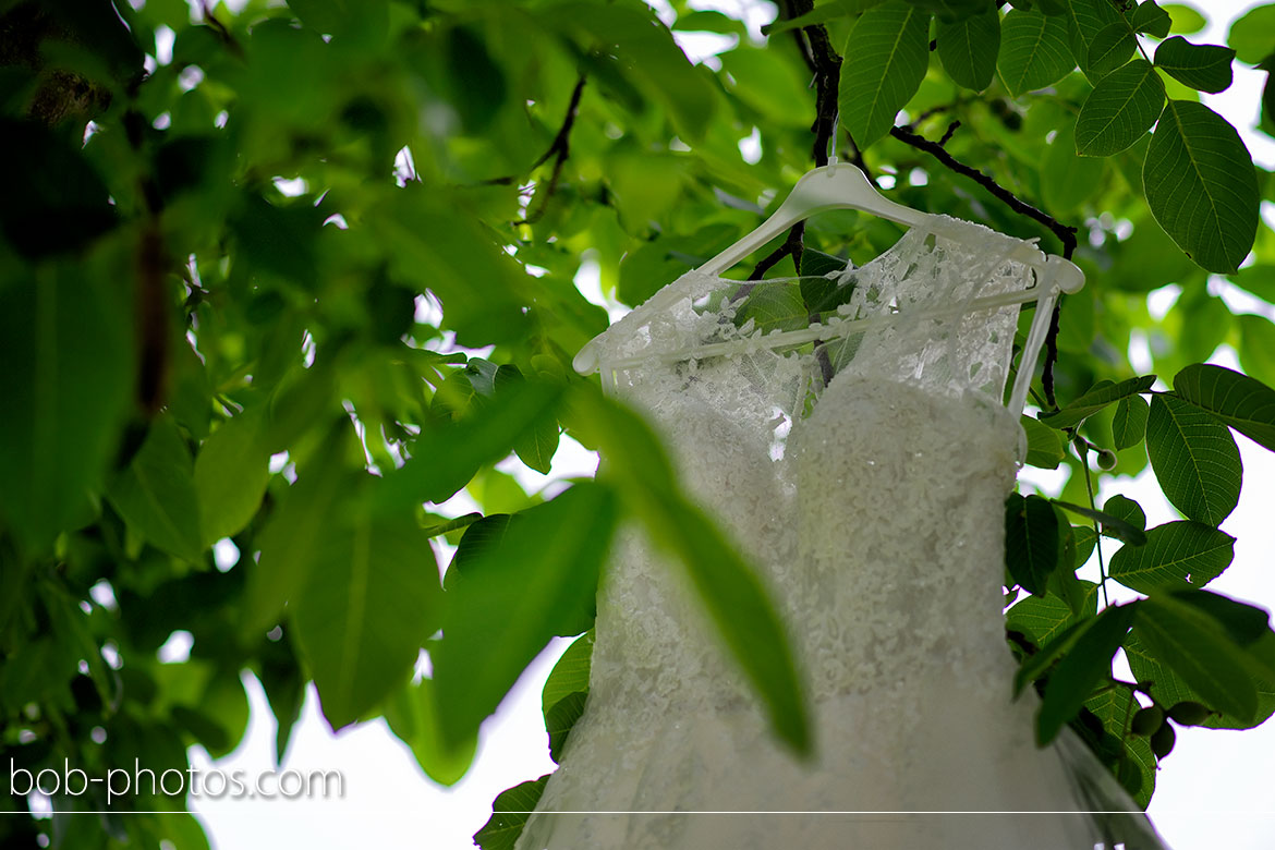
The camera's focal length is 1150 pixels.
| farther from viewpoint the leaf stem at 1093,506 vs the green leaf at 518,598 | The leaf stem |
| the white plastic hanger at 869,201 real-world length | 0.384 metres |
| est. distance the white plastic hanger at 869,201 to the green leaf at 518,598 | 0.542 metres |
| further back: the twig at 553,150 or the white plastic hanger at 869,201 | The twig |
